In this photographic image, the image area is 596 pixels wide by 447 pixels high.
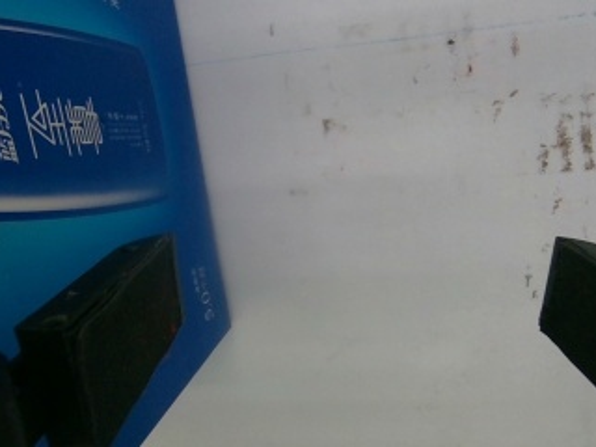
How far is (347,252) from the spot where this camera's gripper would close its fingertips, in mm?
128

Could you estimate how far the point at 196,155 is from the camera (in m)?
0.234

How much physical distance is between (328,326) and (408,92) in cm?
14.7

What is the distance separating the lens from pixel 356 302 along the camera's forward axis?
0.246m

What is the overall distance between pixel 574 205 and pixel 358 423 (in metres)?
0.189

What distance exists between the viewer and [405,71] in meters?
0.211

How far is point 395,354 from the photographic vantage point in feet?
0.819

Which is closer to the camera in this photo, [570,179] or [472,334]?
[570,179]

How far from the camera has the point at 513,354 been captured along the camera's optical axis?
23.6cm

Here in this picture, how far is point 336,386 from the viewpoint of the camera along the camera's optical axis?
0.262 m

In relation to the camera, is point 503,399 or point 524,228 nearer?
point 524,228

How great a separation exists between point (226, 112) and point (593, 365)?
20.8 cm

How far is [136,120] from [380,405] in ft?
0.723

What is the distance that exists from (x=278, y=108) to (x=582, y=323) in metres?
0.186

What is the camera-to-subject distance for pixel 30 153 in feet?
0.395

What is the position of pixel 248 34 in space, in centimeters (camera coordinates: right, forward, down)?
(-2.7, 22.1, -10.3)

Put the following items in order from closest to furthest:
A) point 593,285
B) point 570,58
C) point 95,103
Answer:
point 593,285 < point 95,103 < point 570,58

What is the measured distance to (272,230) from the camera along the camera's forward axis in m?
0.245

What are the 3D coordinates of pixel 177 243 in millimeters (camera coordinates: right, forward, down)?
(-59, 204, 10)

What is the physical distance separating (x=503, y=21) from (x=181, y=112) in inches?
6.79

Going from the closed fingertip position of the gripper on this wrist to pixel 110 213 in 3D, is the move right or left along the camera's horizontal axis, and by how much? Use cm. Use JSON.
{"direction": "left", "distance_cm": 8.6}

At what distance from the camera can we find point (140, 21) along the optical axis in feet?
0.616

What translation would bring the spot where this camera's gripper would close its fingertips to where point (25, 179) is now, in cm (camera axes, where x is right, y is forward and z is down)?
(-9.3, 0.5, -2.0)

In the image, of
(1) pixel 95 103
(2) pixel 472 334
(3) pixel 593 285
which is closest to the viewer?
(3) pixel 593 285

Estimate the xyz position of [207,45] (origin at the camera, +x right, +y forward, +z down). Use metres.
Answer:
(-0.050, 0.227, -0.099)

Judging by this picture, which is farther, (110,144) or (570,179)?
(570,179)

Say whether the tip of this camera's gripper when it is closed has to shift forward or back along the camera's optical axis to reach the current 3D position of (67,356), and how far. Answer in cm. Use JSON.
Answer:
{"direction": "back", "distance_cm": 5.1}
